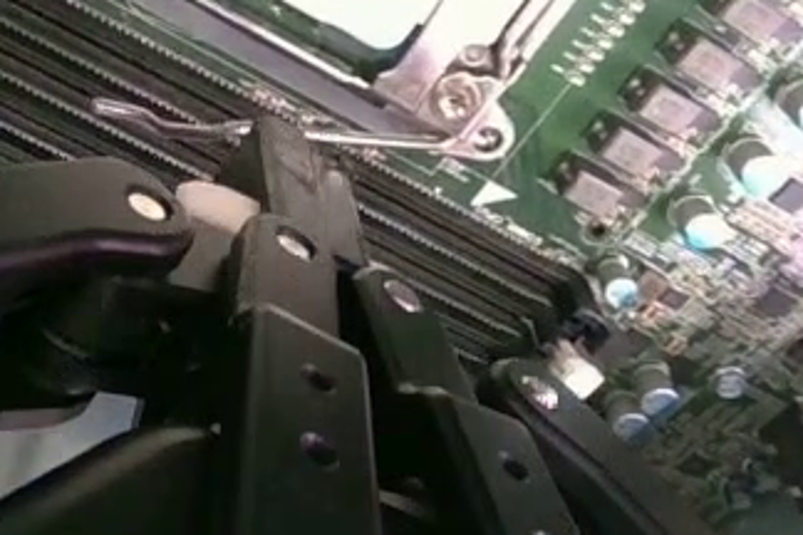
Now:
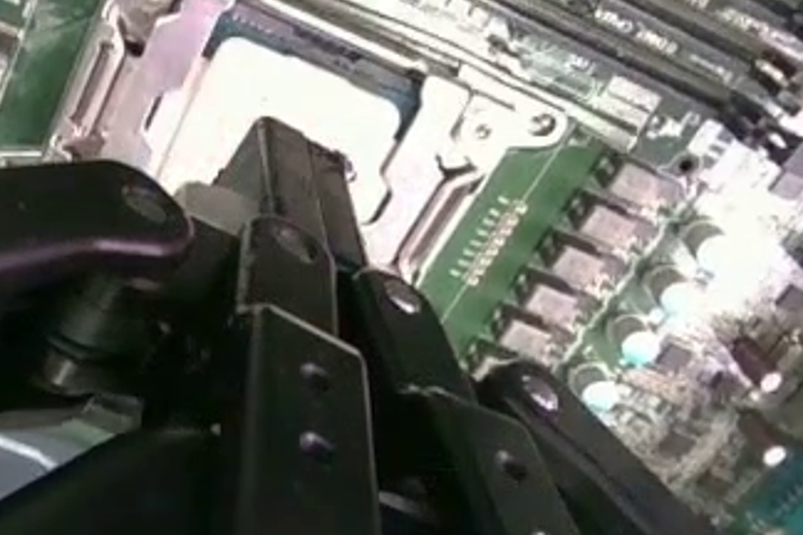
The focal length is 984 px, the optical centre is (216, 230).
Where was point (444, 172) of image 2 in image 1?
out of view
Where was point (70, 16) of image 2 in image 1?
out of view
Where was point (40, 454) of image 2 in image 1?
hidden
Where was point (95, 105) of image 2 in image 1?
out of view
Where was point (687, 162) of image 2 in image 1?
out of view
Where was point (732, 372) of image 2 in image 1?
out of view
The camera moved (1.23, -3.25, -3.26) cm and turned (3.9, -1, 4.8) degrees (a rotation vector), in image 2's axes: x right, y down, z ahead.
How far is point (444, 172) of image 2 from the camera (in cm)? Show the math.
Match in image 1: out of view, so can't triangulate
Estimated depth ≈ 19.9 cm
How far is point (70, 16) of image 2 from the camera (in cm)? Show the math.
Match in image 1: out of view, so can't triangulate
Estimated depth ≈ 19.2 cm
